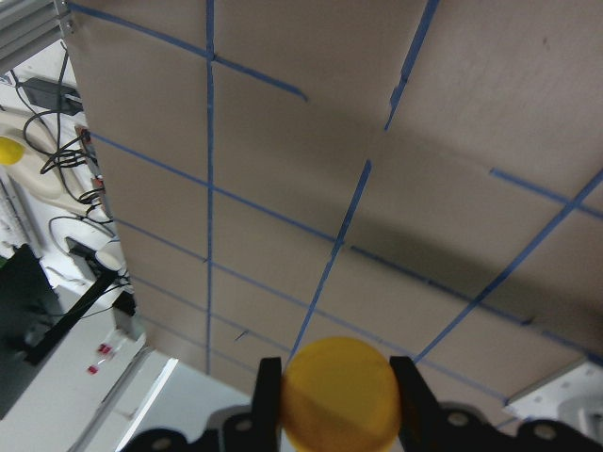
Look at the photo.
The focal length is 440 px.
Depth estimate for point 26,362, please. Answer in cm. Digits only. 118.5
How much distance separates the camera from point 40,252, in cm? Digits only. 146.8
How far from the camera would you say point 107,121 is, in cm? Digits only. 73.3
